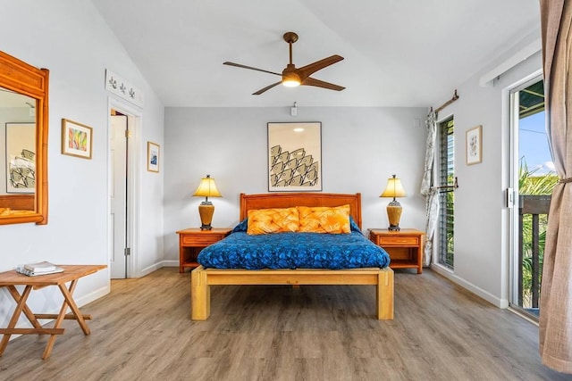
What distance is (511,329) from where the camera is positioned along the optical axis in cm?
272

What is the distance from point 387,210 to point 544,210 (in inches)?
79.9

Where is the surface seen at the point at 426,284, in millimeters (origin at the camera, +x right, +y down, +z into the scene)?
(1732, 1155, 4121)

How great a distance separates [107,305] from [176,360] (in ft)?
5.05

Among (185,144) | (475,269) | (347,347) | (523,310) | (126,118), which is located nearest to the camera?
(347,347)

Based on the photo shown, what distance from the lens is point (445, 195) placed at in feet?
15.6

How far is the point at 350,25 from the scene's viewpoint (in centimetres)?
356

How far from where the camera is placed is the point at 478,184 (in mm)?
3664

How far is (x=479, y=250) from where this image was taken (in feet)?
11.9

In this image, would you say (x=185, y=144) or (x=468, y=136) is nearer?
(x=468, y=136)

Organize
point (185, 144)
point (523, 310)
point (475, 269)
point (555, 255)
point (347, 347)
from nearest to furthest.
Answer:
point (555, 255)
point (347, 347)
point (523, 310)
point (475, 269)
point (185, 144)

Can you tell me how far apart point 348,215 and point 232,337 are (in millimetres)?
2481

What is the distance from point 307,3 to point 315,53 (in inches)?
28.3

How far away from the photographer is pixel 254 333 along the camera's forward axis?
8.83 ft

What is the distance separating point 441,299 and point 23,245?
3.89 metres

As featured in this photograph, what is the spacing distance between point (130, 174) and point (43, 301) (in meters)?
1.95

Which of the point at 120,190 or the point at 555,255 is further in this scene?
the point at 120,190

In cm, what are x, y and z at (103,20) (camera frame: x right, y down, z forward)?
(-203, -190, 373)

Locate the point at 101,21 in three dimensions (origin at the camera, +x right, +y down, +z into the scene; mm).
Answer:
(-2038, -1866, 3699)

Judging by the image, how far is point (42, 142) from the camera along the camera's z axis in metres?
2.83

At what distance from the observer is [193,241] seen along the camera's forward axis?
4.66 meters

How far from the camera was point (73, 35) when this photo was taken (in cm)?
326

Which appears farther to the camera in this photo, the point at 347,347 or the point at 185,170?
the point at 185,170
